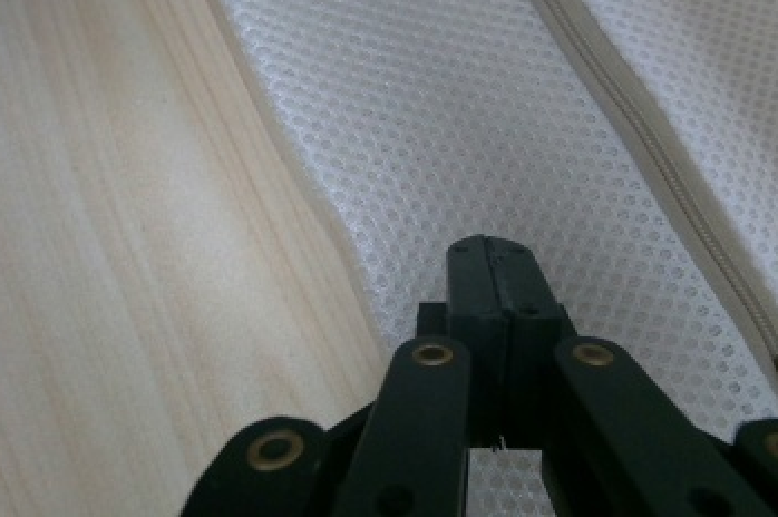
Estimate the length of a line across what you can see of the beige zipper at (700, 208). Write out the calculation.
True span ≈ 1.2 cm
Edges: (673, 225), (717, 198)
Apparent span = √((717 - 673)² + (225 - 198)²) = 52 px
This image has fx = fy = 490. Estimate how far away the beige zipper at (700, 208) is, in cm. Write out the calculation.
Distance from the camera = focal length · true span / apparent span = 490 · 1.2 / 52 = 11.3 cm
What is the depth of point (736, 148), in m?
0.111
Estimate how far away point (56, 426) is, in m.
0.100
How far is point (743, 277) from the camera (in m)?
0.101
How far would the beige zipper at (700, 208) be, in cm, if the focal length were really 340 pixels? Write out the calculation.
Distance from the camera = focal length · true span / apparent span = 340 · 1.2 / 52 = 7.8 cm
